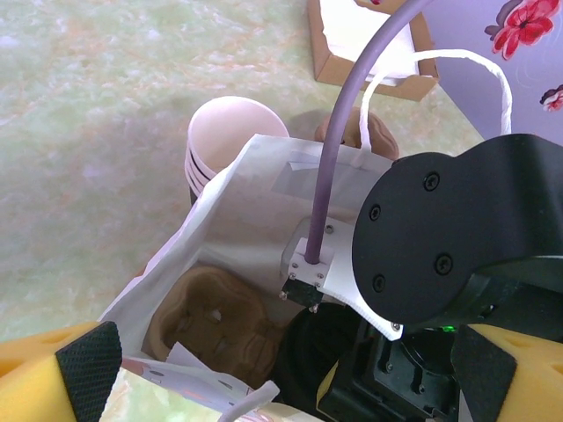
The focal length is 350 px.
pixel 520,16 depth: 582 millimeters
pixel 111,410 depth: 323 millimeters
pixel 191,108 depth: 484 millimeters
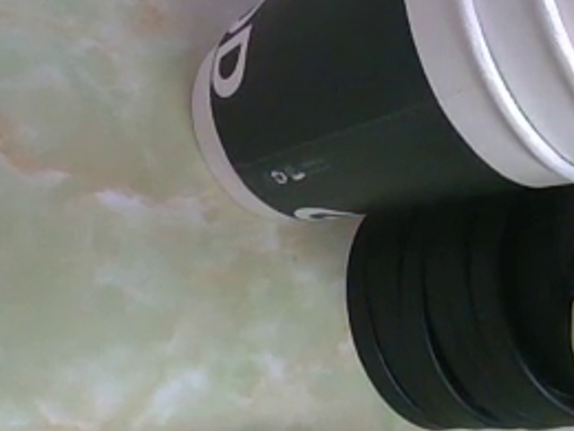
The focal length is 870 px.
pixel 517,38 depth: 170 millimeters
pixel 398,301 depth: 270 millimeters
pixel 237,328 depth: 258 millimeters
